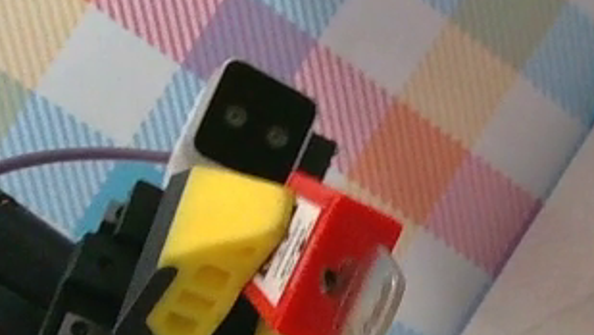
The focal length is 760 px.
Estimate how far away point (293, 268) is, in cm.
18.8
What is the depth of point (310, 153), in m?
0.309
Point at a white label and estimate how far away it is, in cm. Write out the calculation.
Pixel: (270, 280)
Edges: (264, 293), (309, 203)
Span in the image = sqrt((309 - 264)^2 + (293 - 203)^2) = 101 px
True span ≈ 2.6 cm
Depth = focal length * true span / span in the image = 760 * 2.6 / 101 = 19.6 cm
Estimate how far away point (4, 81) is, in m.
0.629
